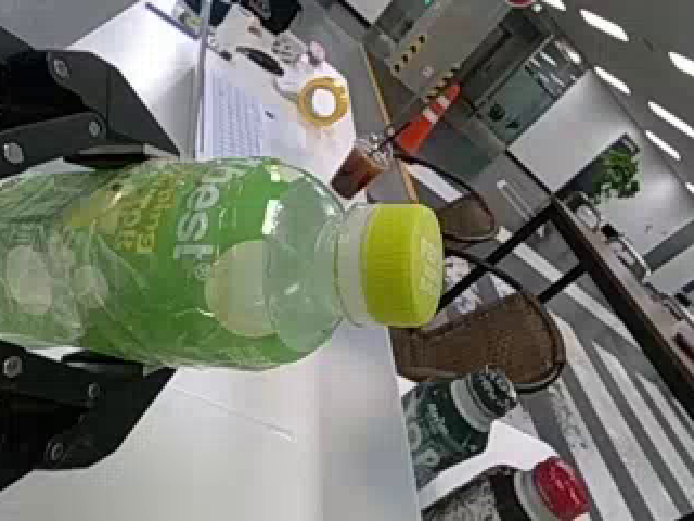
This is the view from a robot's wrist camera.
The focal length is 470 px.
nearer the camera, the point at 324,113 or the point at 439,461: the point at 439,461
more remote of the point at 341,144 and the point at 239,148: the point at 341,144
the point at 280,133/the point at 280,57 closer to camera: the point at 280,133
